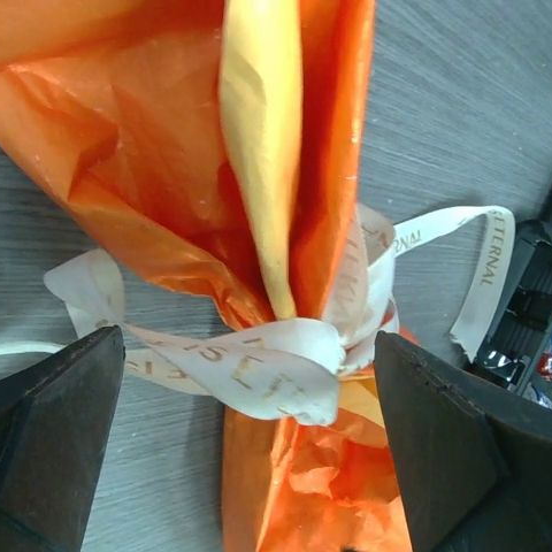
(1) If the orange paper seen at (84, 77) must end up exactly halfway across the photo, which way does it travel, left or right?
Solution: right
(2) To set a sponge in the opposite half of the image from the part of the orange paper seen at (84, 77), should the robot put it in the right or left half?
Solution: right
